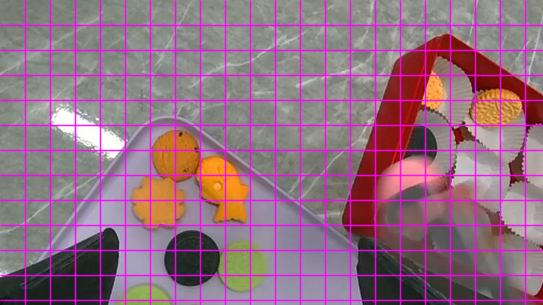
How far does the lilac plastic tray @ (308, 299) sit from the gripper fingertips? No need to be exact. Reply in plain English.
Around 261 mm to the lilac plastic tray @ (308, 299).

